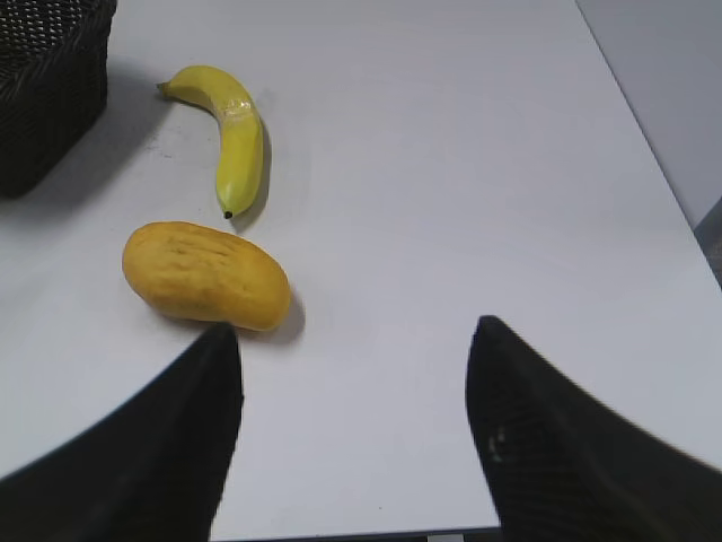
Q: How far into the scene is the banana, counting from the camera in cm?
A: 42.6 centimeters
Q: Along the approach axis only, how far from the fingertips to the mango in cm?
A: 19.8 centimeters
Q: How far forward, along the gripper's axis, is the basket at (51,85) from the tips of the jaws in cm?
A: 30.5 centimeters
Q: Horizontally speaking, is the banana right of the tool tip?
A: No
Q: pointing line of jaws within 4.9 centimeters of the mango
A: No
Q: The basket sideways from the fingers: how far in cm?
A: 20.6 centimeters to the left
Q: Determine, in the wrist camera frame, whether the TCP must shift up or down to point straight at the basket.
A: Up
